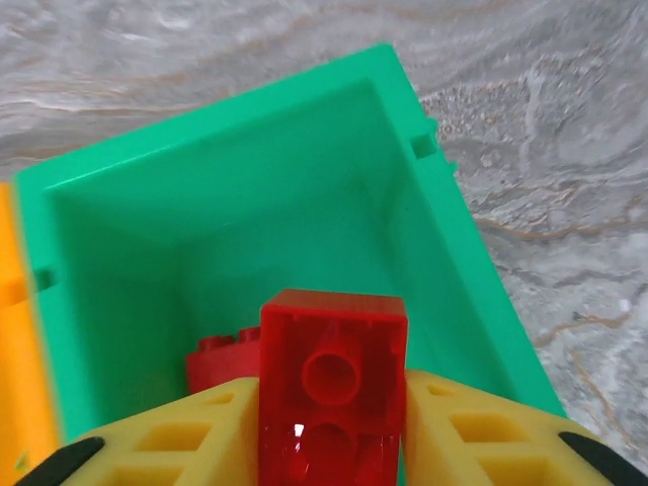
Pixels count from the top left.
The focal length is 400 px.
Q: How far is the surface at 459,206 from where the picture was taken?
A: Approximately 10.6 centimeters
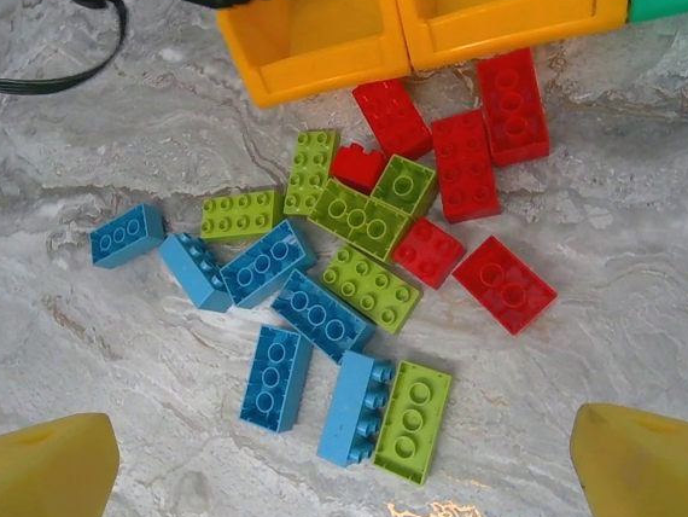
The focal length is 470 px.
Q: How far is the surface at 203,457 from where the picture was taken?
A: Approximately 33.9 centimeters
